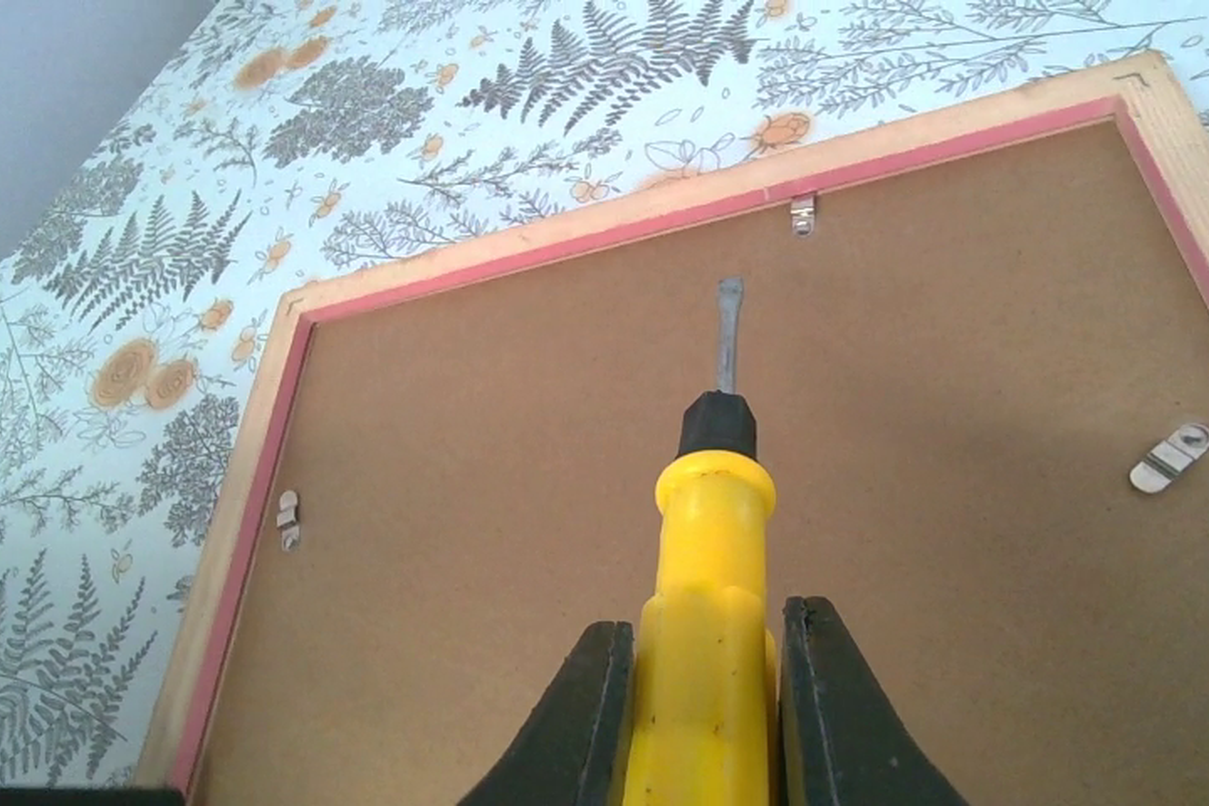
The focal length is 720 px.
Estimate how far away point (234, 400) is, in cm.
31.9
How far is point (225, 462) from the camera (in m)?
0.302
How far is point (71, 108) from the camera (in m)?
0.526
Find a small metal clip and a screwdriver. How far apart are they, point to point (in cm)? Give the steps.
Small metal clip: pixel (1188, 444), depth ≈ 17.5 cm
Screwdriver: pixel (702, 701), depth ≈ 8.3 cm
Difference across the image ≈ 12.7 cm
Depth difference = 17.5 - 8.3 = 9.2 cm
Distance = sqrt(difference across the image^2 + depth difference^2) = sqrt(12.7^2 + 9.2^2) = 15.7 cm
